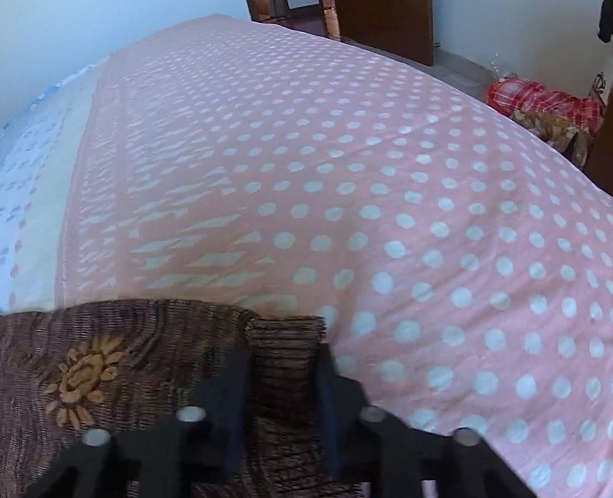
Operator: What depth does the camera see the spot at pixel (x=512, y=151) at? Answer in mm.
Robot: 203 mm
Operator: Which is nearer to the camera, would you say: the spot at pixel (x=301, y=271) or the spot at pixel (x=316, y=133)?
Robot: The spot at pixel (x=301, y=271)
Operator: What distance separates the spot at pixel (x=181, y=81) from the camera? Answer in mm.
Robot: 380 mm
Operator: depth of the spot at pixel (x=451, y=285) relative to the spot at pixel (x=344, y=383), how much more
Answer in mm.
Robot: 56 mm
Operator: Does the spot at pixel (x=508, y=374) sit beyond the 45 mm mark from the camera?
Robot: Yes
